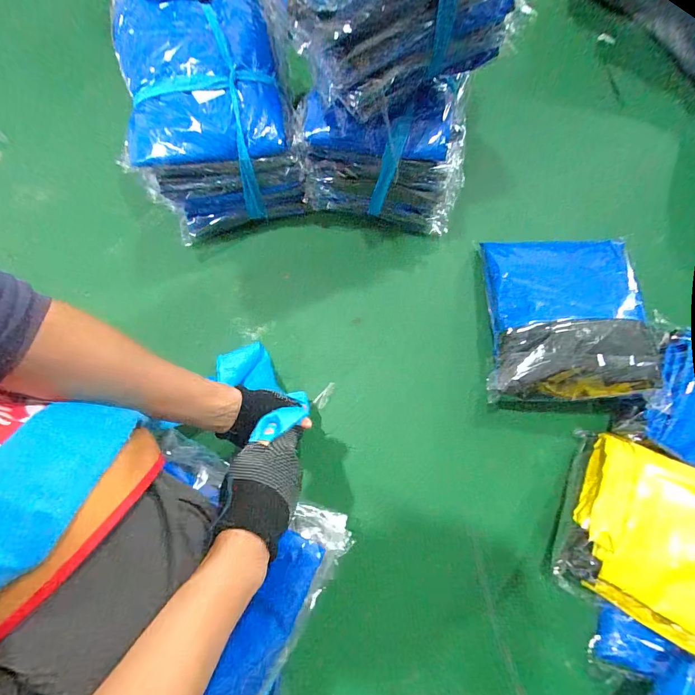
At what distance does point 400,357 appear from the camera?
1.947ft

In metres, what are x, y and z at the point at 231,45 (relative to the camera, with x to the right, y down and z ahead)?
(-0.158, -0.413, 0.504)

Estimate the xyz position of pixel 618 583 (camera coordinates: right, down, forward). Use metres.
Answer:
(0.291, 0.254, 0.396)

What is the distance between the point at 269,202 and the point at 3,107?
2.826 ft

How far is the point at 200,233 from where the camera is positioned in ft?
2.044

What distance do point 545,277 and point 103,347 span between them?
1.869 feet

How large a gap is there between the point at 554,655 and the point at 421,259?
592 millimetres

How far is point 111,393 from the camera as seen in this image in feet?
1.116

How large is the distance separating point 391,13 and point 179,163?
0.311 m

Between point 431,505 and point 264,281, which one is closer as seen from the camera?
point 431,505

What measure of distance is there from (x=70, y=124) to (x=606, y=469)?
1.226 m

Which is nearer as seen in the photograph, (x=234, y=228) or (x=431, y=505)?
(x=431, y=505)

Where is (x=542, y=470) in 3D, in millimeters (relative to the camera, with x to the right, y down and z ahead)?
(290, 183, 550)

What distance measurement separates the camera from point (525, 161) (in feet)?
2.396

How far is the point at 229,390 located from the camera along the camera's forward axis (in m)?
0.422

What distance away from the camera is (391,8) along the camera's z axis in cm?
37.5

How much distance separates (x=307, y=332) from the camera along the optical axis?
0.613m

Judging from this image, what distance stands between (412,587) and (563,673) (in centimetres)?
21.1

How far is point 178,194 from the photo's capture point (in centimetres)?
54.3

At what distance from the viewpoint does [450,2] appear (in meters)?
0.400

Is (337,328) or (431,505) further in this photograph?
(337,328)
